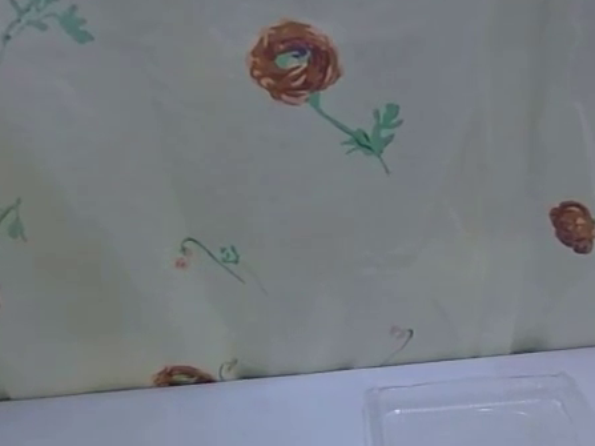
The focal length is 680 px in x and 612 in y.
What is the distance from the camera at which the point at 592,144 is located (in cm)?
60.9

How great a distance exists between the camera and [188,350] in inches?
29.60

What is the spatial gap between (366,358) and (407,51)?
38.4cm

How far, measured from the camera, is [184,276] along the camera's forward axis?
68.8 centimetres

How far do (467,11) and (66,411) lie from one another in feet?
1.956

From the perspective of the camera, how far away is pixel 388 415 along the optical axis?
679 millimetres

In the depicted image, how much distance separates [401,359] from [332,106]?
13.66 inches

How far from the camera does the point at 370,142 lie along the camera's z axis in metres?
0.610

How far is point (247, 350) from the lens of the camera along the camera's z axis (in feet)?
2.505

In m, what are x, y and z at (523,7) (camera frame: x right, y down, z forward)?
(0.185, -0.196, 0.550)

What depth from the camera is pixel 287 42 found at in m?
0.542

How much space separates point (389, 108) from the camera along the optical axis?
1.948ft

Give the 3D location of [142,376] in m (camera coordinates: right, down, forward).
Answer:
(-0.168, 0.189, 0.770)

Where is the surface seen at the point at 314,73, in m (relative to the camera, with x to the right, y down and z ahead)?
(0.015, -0.133, 0.562)

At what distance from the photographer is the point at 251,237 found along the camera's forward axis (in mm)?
664
